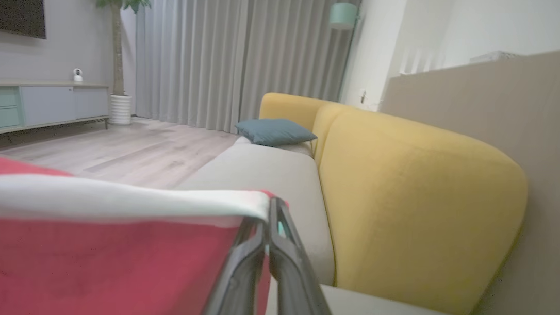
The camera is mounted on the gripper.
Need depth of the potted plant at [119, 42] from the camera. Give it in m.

Roughly 3.17m from the viewpoint.

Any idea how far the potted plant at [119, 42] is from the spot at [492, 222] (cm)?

Approximately 393cm.

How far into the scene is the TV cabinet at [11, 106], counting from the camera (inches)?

Maybe 71in.

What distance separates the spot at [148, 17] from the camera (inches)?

I'd say 142in.

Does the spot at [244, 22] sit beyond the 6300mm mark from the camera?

no

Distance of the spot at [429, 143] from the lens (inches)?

The camera is 21in from the spot at [429, 143].

